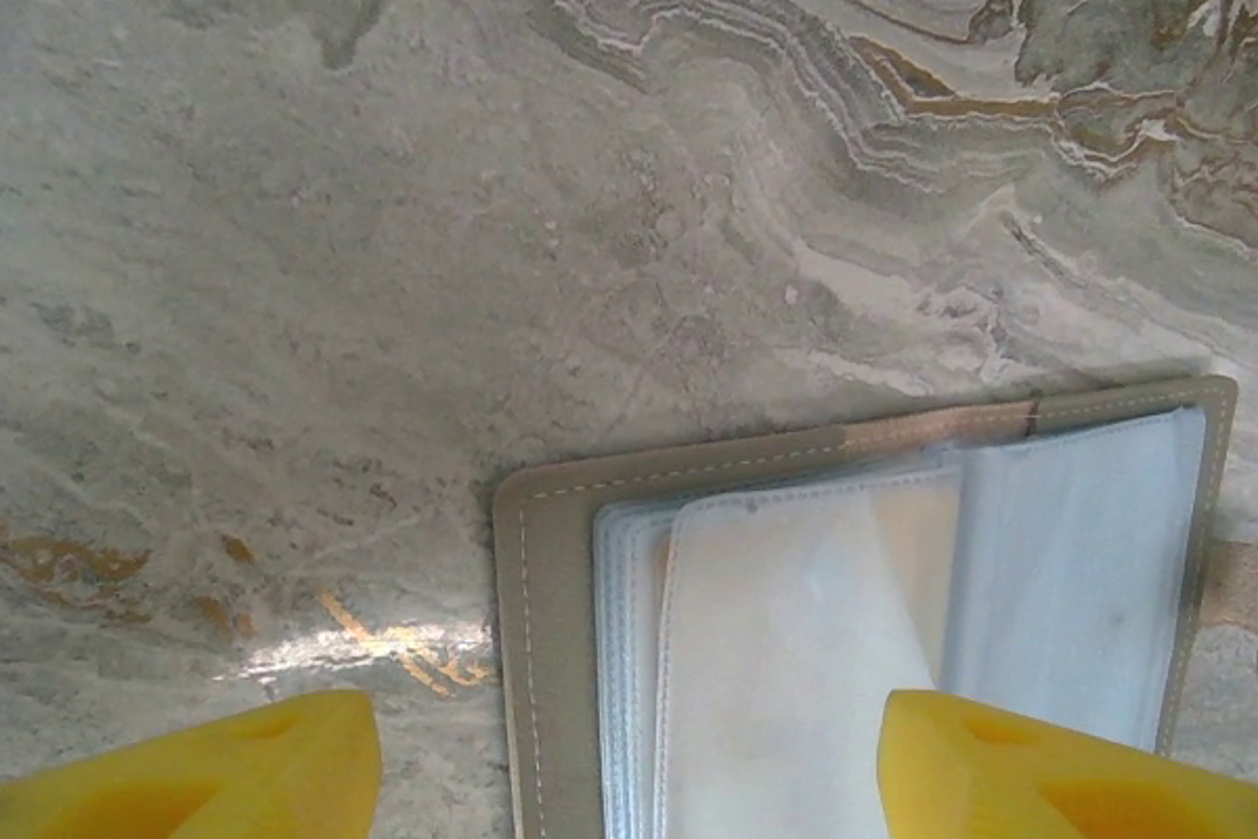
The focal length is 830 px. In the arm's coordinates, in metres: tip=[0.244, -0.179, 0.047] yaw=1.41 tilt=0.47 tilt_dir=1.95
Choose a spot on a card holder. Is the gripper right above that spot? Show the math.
Card holder: pixel (774, 678)
Going straight down, the gripper lands at: (534, 614)
Error right in the image ~ 0.042 m
Error up in the image ~ -0.019 m
Image right, in the arm's axes = (cos(yaw), sin(yaw)) = (cos(1.41), sin(1.41)) = (0.160, 0.987)
Image up, in the arm's axes = (-sin(yaw), cos(yaw)) = (-0.987, 0.160)
Move = error right * image right + error up * image up = 0.042 * (0.160, 0.987) + (-0.019) * (-0.987, 0.160) = (0.025, 0.038) m
New position = tip + move = (0.244, -0.179) + (0.025, 0.038) = (0.269, -0.141) m
Length of the move = sqrt(0.025**2 + 0.038**2) = 0.045 m
Lined up (within 0.02 m)? 0.045 >= 0.02, so no
